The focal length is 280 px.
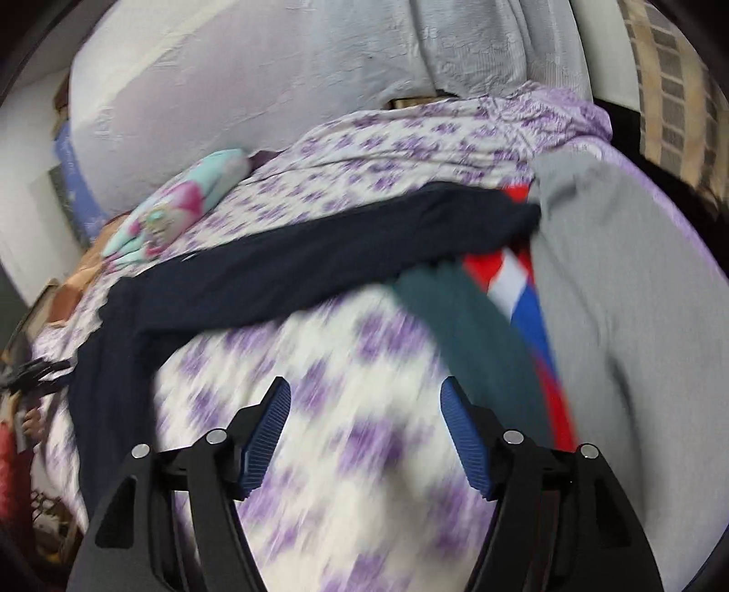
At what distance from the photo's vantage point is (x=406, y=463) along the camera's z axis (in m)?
0.14

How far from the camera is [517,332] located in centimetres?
15.7

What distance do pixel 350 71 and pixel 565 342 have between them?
2.350ft

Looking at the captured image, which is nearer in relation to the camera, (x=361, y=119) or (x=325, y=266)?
(x=325, y=266)

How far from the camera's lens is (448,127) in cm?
47.4

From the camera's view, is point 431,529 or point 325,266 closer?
point 431,529

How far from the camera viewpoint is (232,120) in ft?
2.13

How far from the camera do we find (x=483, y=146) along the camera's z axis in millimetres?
431

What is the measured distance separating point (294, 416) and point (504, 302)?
168mm

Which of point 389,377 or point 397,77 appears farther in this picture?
point 397,77

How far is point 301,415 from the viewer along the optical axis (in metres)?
0.18

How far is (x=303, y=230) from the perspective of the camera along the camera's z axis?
346mm

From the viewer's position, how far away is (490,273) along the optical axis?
20.3cm

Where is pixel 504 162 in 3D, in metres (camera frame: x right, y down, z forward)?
(0.244, -0.260, 0.402)

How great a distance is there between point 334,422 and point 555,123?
625 mm

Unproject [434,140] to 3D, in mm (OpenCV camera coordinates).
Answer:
(134, -332, 468)

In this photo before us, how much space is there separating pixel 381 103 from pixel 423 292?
23.36 inches

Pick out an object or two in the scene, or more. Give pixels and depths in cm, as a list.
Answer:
- dark pants (319, 264): 29.8 cm
